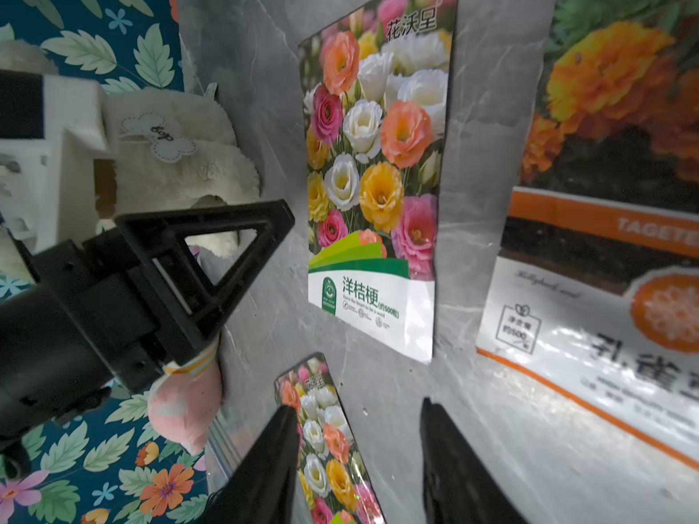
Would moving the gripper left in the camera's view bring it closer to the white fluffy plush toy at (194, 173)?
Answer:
yes
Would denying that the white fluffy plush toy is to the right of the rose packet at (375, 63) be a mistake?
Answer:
no
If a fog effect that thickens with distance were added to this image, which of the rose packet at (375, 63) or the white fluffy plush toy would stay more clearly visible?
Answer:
the rose packet
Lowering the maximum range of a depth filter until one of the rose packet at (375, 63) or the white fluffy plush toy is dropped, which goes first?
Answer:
the white fluffy plush toy
